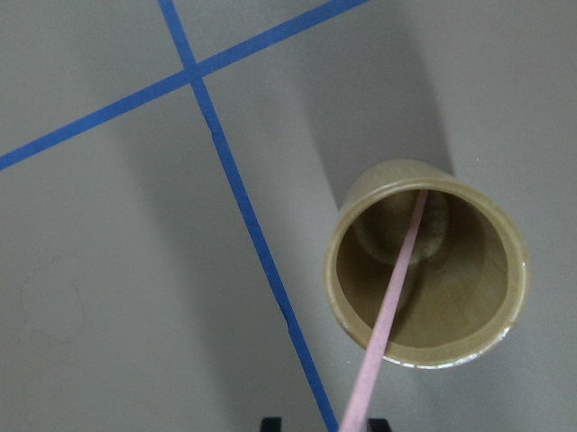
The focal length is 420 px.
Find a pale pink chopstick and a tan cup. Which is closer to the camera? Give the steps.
Pale pink chopstick: at (365, 393), depth ≈ 15.2 cm
Tan cup: at (465, 288), depth ≈ 21.1 cm
Depths: 15.2 < 21.1
Closer: pale pink chopstick
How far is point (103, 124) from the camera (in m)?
0.32
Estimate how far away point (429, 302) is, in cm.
22.2
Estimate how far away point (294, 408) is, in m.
0.34
